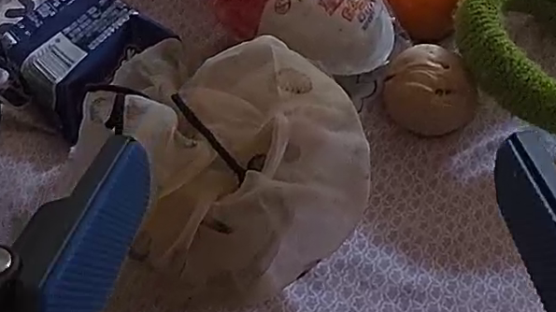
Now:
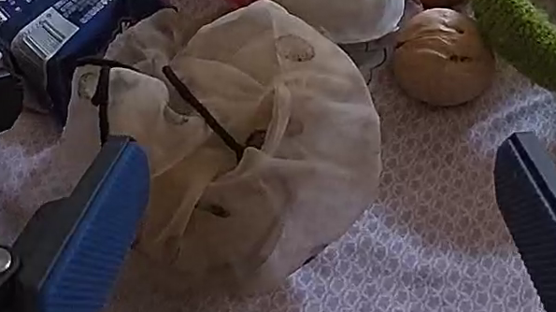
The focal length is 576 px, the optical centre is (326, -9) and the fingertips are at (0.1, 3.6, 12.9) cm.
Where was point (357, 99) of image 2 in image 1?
[350, 128]
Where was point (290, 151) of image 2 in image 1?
[288, 174]
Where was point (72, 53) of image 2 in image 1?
[80, 77]
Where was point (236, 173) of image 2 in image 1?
[239, 193]
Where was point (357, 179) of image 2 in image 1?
[348, 201]
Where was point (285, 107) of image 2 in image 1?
[284, 134]
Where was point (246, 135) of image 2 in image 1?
[248, 159]
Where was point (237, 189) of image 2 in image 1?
[239, 208]
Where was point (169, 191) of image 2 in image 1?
[177, 209]
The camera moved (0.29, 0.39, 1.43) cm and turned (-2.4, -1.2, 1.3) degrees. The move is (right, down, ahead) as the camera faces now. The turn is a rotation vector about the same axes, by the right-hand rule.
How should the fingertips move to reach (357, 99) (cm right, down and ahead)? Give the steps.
In image 1: (350, 128)
Lens distortion: small
Corrected for the turn = (350, 128) rotated by (2.4, 1.2, -1.3) degrees = (365, 102)
Shift in x = 365 - 357 = 8 px, too small to triangulate
Estimated depth ≈ 14.2 cm
Right of the camera = (x - centre x) · depth / focal length = (357 - 326) · 14.2 / 576 = 0.8 cm
Down from the camera = (y - centre y) · depth / focal length = (99 - (-9)) · 14.2 / 576 = 2.7 cm
From the fingertips = (right, down, depth) - fingertips = (0.8, 2.7, 14.2) - (0.1, 3.6, 12.9) = (0.7, -0.9, 1.3) cm
Between the fingers? maybe
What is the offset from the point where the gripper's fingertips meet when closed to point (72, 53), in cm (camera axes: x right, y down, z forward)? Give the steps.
In image 1: (80, 77)
Lens distortion: significant, but it mostly cancels in the depth
Corrected for the turn = (80, 77) rotated by (2.4, 1.2, -1.3) degrees = (97, 57)
Shift in x = 97 - 72 = 25 px
Pixels from centre = 97 - 326 = -229 px
Depth = (focal length · move right - pixels from centre · move ahead) / shift = (576 · 0.29 - (-229) · 1.43) / 25 = (167.04 - (-327.47)) / 25 = 494.51 / 25 = 19.8 cm
Right of the camera ≈ -9.4 cm
Down from the camera ≈ 2.3 cm
From the fingertips = (right, down, depth) - fingertips = (-9.4, 2.3, 19.8) - (0.1, 3.6, 12.9) = (-9.5, -1.3, 6.9) cm
Between the fingers? no
